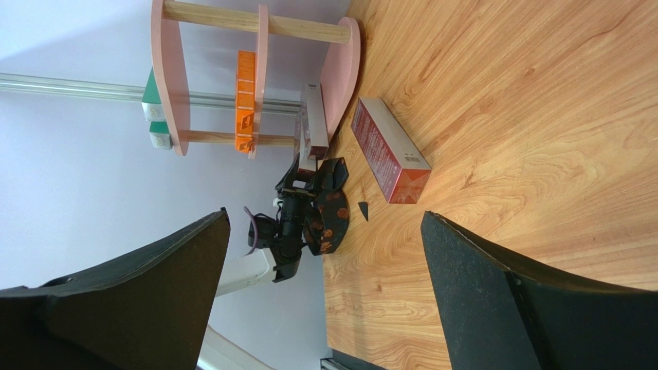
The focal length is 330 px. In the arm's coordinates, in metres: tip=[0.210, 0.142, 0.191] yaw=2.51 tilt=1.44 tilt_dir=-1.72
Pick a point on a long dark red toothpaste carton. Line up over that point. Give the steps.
Long dark red toothpaste carton: at (401, 168)
Going straight down, the gripper lands at: (622, 225)
Error right in the picture ≈ -0.194 m
Error up in the picture ≈ 0.079 m
Picture right, in the arm's axes = (cos(yaw), sin(yaw)) = (cos(2.51), sin(2.51)) = (-0.807, 0.590)
Picture up, in the arm's axes = (-sin(yaw), cos(yaw)) = (-0.590, -0.807)
Move = error right · picture right + error up · picture up = -0.194 · (-0.807, 0.590) + 0.079 · (-0.590, -0.807) = (0.110, -0.178) m
New position = tip + move = (0.210, 0.142) + (0.110, -0.178) = (0.320, -0.036) m
Length of the move = √(0.110² + (-0.178)²) = 0.209 m
Lined up before the move (within 0.02 m)? 0.209 ≥ 0.02, so no
